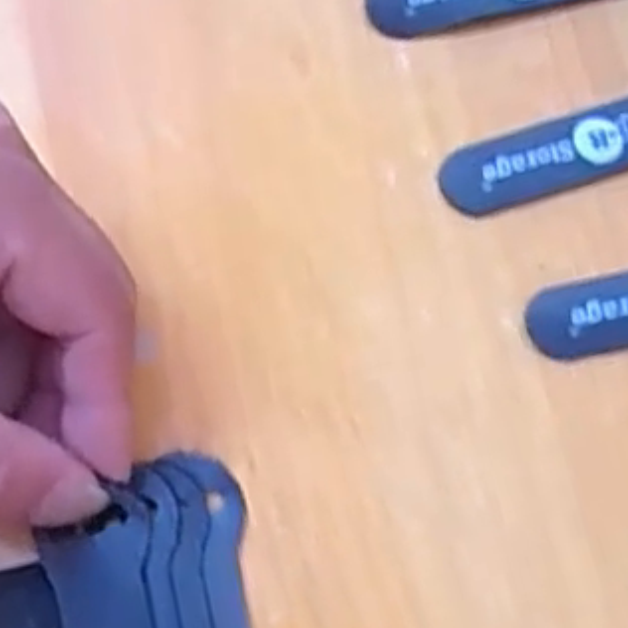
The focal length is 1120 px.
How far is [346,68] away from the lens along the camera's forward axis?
298 mm

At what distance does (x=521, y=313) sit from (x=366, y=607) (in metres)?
0.081

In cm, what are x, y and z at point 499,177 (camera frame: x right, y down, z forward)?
(4.8, -3.5, 28.9)

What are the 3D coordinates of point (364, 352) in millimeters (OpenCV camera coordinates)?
(12, 9, 276)

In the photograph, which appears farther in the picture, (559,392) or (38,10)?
(38,10)

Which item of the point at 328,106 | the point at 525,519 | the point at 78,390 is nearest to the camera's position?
the point at 78,390

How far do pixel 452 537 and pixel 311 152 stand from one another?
0.102 m

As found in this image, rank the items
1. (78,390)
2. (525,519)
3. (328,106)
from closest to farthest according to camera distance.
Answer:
(78,390), (525,519), (328,106)

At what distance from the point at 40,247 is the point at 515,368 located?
12.0 centimetres

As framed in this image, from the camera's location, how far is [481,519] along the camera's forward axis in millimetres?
263

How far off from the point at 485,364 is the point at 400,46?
9.0 centimetres

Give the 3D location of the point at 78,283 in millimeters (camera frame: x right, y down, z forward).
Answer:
(-47, -6, 226)

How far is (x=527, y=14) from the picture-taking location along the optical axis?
1.001 feet

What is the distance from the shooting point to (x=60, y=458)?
23.9 centimetres

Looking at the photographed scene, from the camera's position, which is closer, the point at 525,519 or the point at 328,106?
the point at 525,519

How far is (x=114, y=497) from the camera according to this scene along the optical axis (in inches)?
9.92

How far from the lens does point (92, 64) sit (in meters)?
0.300

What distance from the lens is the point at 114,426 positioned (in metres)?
0.244

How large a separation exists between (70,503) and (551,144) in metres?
0.150

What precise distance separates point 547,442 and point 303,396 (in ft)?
0.197

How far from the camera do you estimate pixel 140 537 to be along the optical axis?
25.3cm

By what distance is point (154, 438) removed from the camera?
26.8cm

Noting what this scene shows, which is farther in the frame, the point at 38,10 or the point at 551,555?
the point at 38,10
